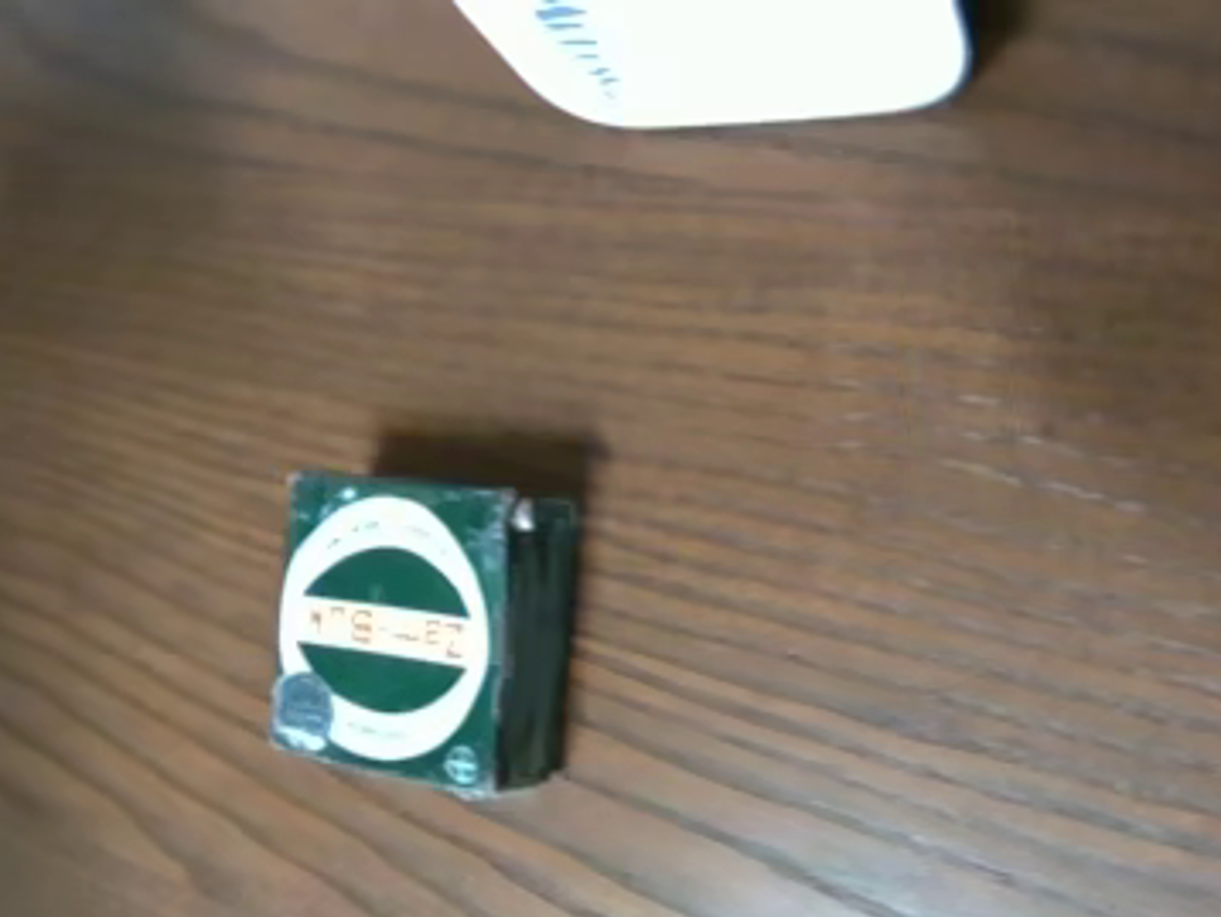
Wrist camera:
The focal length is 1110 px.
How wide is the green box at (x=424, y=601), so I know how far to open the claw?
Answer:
2.5 in.
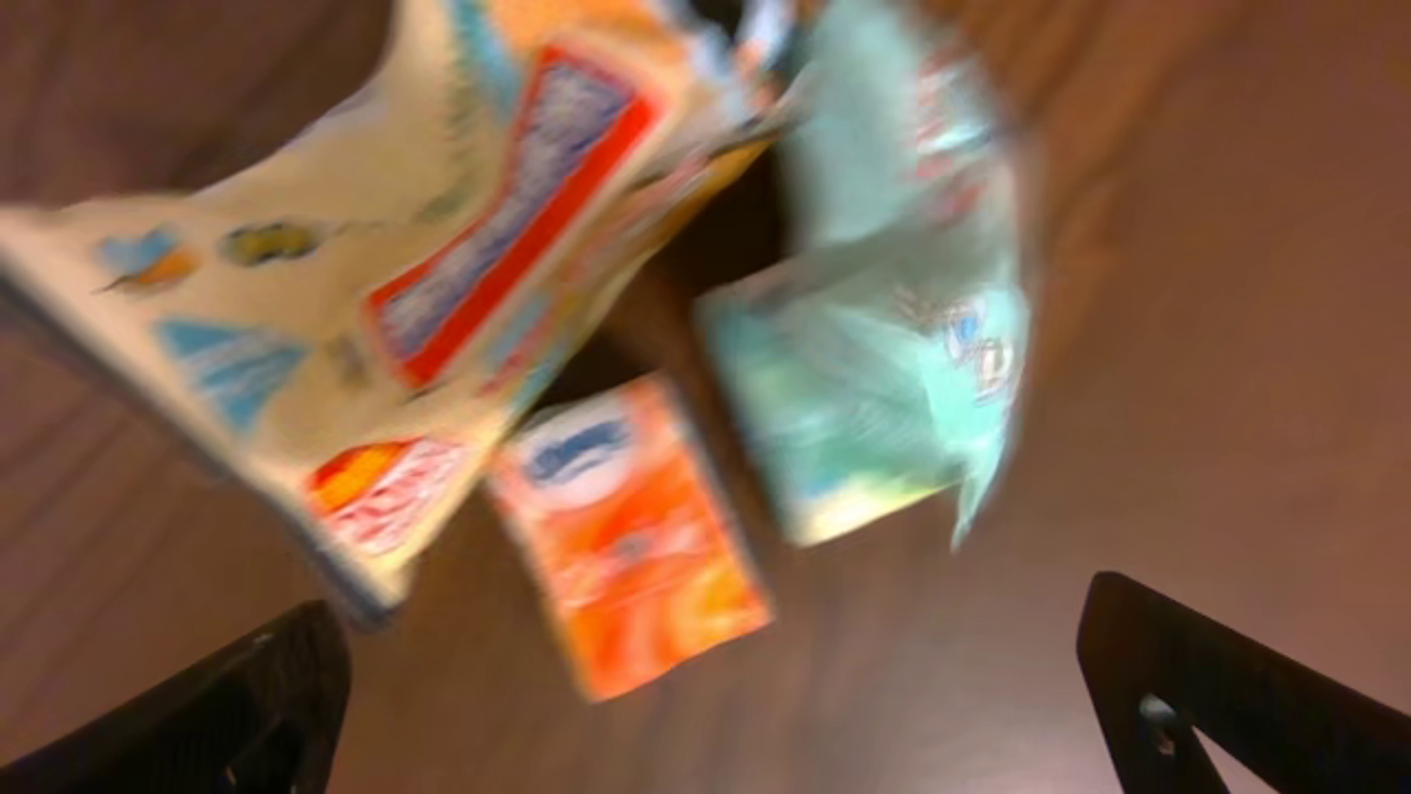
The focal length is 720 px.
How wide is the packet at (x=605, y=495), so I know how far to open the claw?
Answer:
2.0 in.
